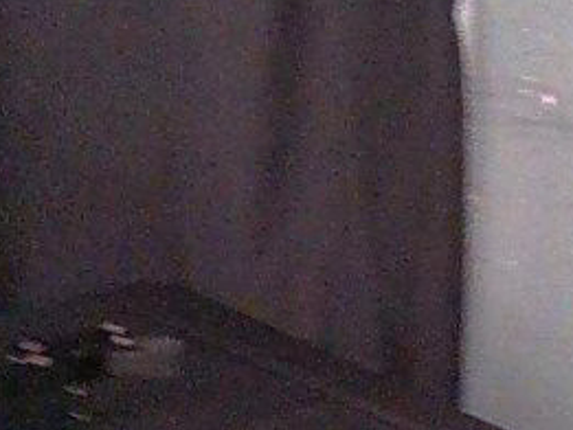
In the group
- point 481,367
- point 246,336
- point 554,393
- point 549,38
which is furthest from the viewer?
point 481,367

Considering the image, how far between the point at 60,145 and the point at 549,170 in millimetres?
480

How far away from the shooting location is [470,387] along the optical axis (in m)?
0.994

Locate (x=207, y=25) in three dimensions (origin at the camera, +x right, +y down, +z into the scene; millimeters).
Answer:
(-75, -182, 854)

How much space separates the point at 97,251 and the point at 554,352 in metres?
0.486

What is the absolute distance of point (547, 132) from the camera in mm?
858

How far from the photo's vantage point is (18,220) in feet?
2.743

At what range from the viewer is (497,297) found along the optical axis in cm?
94.1

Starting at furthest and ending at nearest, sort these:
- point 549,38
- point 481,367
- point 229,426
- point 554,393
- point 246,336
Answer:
point 481,367 → point 554,393 → point 549,38 → point 246,336 → point 229,426

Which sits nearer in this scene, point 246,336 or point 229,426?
point 229,426

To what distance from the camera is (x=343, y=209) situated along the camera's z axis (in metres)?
0.936

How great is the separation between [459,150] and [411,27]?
0.134 metres

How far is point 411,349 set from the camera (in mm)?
961

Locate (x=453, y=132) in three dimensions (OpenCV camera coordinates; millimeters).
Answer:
(173, -84, 896)

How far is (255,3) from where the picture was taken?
86.2 centimetres

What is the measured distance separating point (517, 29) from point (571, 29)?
0.062 metres

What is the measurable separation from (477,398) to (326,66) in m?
0.417

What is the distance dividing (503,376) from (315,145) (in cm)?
33.3

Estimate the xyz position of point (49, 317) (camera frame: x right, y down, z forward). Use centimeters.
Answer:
(-22.5, 9.8, 83.0)

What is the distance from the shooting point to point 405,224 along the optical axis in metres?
0.931

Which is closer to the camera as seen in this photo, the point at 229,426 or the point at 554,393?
the point at 229,426

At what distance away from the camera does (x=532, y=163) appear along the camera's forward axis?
2.886ft

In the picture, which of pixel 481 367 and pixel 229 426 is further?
pixel 481 367
